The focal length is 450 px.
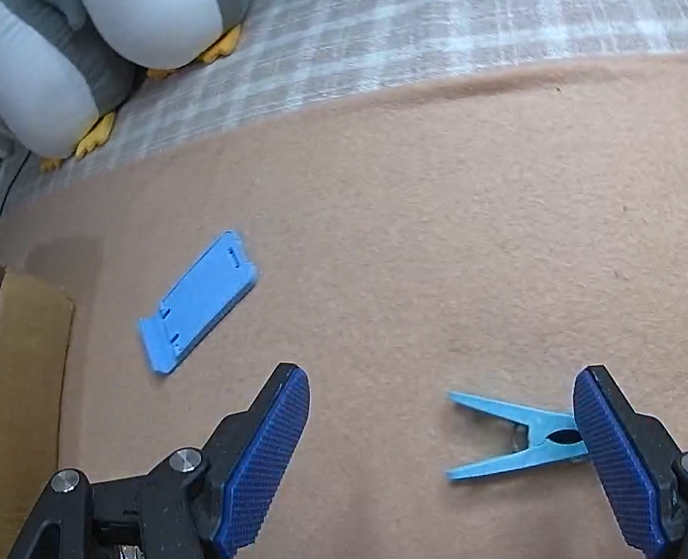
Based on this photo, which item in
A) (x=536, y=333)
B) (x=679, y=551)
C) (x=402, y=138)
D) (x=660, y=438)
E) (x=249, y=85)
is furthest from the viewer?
(x=249, y=85)

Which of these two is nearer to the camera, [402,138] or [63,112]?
[402,138]

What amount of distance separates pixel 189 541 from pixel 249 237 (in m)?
0.17

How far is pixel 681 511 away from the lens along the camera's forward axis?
0.05m

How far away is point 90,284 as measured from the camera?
295 mm

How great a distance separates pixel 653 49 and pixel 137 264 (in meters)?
0.31

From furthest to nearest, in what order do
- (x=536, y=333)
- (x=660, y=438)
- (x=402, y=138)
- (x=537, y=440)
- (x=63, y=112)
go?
(x=63, y=112), (x=402, y=138), (x=536, y=333), (x=537, y=440), (x=660, y=438)

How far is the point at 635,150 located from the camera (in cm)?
14.2

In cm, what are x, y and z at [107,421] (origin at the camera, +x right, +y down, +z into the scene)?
(-15.3, 8.9, 24.6)

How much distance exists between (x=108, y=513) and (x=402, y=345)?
121mm

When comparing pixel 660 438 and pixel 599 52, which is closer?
pixel 660 438

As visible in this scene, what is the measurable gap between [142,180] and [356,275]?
0.20m

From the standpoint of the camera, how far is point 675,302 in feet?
0.40

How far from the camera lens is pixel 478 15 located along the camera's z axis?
0.20 m

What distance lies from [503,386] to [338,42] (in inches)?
8.41

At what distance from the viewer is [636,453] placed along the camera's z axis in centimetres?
6.7

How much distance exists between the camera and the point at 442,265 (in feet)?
0.55

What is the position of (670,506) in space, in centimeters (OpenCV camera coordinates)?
(5.3, 4.1, 5.5)

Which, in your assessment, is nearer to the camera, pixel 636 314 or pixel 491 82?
pixel 636 314

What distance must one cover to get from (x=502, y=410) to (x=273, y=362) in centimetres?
10.1

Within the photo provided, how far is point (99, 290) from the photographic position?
285 millimetres

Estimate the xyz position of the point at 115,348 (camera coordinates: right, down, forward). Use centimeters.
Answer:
(-14.6, 4.4, 25.8)

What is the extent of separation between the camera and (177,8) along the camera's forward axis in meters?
0.26
